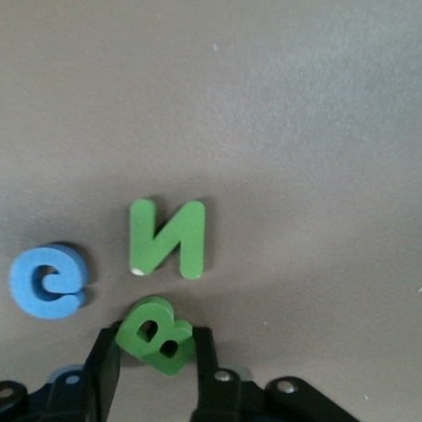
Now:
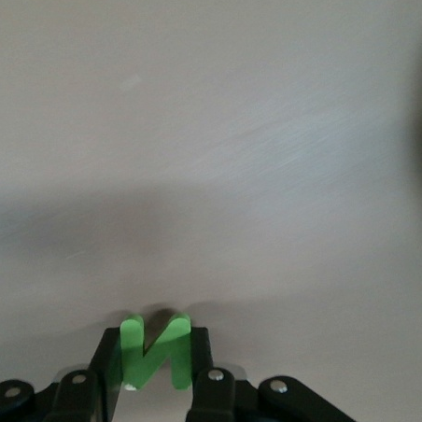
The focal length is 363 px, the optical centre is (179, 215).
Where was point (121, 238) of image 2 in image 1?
[273, 11]
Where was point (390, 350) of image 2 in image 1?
out of view
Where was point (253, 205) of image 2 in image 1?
out of view
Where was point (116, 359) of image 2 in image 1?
on the gripper
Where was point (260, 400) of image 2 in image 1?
on the gripper
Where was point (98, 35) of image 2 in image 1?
out of view
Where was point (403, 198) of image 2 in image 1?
out of view
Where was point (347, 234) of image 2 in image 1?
out of view
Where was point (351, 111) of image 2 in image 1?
out of view
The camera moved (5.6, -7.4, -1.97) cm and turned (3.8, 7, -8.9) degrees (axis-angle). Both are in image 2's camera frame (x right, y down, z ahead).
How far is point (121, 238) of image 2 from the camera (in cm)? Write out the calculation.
Same point in image 1: (273, 11)
Lens distortion: small
With the camera's turn undone = (273, 11) rotated by (-3.8, -7, 8.9) degrees = (251, 59)
Shift in y = 59 - 238 = -179 px
Pixels from centre = 59 - 215 = -156 px
Depth = (focal length · move down - pixels from centre · move ahead) / shift = (363 · (-7.4) - (-156) · (-1.97)) / (-179) = (-2686.2 - 307.32) / (-179) = -2993.52 / (-179) = 16.7 cm
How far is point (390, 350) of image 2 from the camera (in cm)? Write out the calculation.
Same point in image 1: out of view, so can't triangulate
Estimated depth ≈ 17.1 cm
